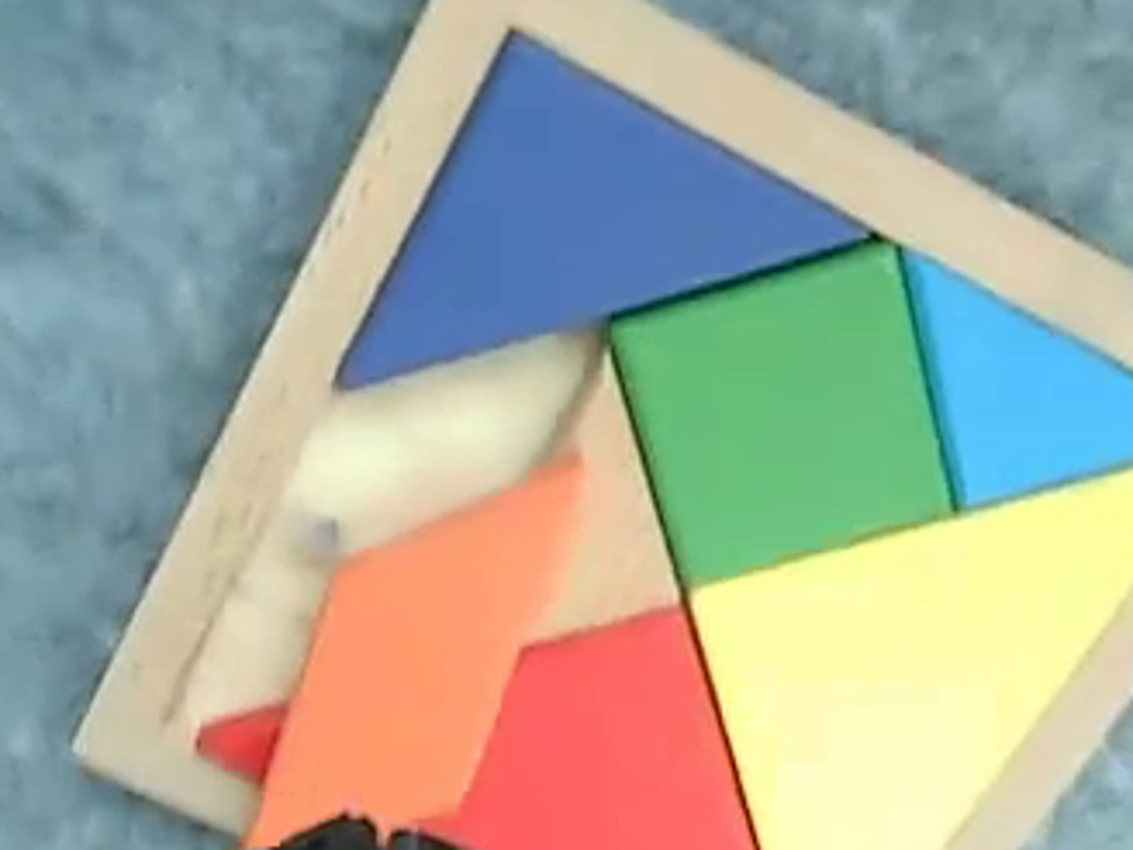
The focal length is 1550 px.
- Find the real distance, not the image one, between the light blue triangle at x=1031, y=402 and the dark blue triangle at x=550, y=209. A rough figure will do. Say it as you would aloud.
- sixty-three millimetres
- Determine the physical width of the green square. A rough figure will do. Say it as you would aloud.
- thirty-five millimetres
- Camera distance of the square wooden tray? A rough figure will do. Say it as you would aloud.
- two hundred two millimetres
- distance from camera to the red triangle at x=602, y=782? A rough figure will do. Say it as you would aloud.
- two hundred nine millimetres
